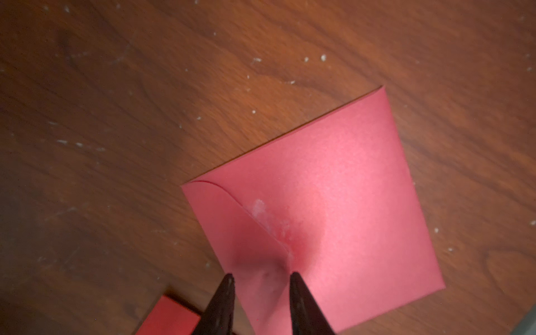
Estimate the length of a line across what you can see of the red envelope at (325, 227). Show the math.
Physical size: about 11.2 cm
Edges: (282, 136), (368, 318)
Size in pixels = sqrt((368 - 282)^2 + (318 - 136)^2) = 201 px
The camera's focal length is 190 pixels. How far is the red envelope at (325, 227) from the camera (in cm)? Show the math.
Distance = focal length * physical size / size in pixels = 190 * 11.2 / 201 = 10.6 cm
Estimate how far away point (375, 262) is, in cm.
10.4
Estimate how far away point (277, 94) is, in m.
0.091
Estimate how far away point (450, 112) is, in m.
0.093
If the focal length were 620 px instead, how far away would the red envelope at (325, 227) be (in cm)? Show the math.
Distance = focal length * physical size / size in pixels = 620 * 11.2 / 201 = 34.5 cm
